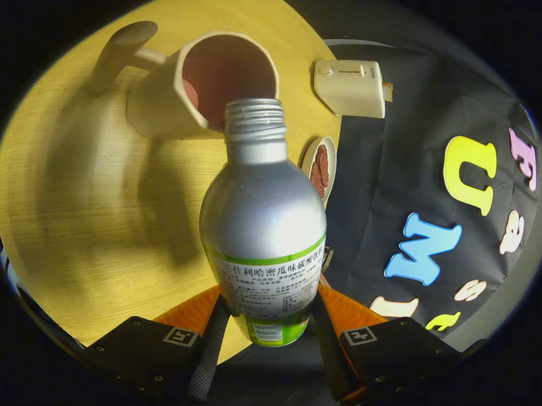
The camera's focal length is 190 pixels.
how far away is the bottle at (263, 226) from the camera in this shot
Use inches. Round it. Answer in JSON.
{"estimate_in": 3}
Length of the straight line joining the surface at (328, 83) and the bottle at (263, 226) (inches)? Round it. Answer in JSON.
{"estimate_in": 17}
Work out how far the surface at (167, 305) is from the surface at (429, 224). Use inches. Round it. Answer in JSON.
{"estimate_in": 32}
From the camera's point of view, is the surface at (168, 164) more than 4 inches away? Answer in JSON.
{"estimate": true}
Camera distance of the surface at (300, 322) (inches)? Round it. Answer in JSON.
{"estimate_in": 4}
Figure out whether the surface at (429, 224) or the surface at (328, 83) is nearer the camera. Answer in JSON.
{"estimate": "surface at (328, 83)"}
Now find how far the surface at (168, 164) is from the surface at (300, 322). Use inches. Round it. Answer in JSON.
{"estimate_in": 9}
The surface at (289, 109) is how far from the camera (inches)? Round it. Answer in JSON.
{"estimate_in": 13}
